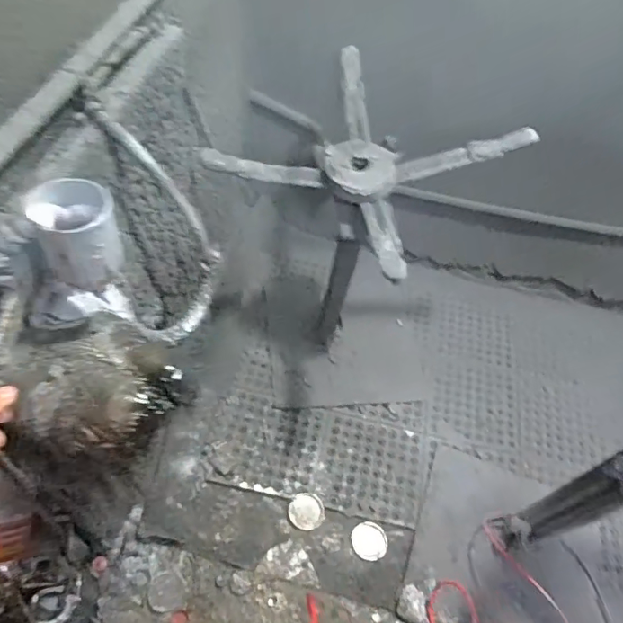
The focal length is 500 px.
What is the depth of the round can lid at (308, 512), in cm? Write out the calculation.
Edge pixels: (306, 492), (306, 531)
Real size ≈ 11.0 cm
Apparent size = 531 - 492 = 39 px
Distance = focal length * real size / apparent size = 500 * 11.0 / 39 = 141.0 cm
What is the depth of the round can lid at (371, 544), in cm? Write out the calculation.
Edge pixels: (369, 521), (369, 562)
Real size ≈ 11.3 cm
Apparent size = 562 - 521 = 41 px
Distance = focal length * real size / apparent size = 500 * 11.3 / 41 = 137.8 cm
